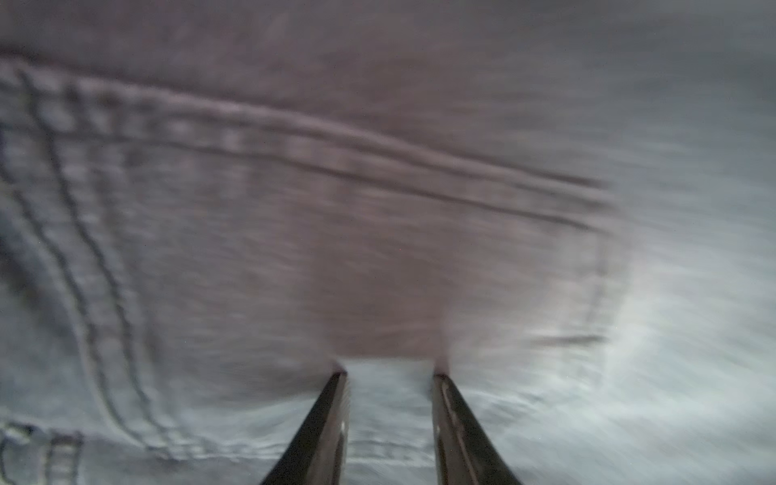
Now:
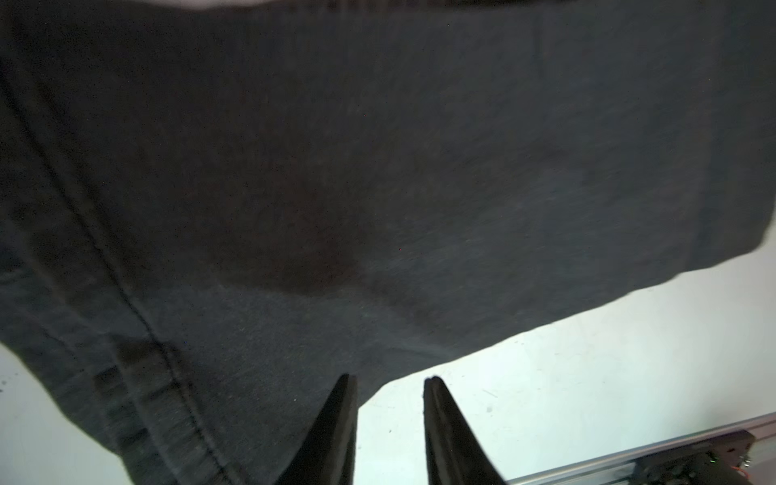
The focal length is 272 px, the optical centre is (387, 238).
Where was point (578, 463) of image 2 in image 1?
out of view
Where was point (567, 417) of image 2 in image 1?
out of view
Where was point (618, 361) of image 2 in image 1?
out of view
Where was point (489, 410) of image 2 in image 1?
out of view
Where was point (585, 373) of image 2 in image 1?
out of view
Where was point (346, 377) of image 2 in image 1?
on the gripper
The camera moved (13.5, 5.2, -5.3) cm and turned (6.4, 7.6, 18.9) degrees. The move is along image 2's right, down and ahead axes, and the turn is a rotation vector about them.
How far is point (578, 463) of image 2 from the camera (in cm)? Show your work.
Match in image 1: out of view, so can't triangulate
Depth by eye ≈ 30.8 cm
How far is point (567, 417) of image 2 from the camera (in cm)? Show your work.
Match in image 1: out of view, so can't triangulate
Depth by eye ≈ 28.0 cm
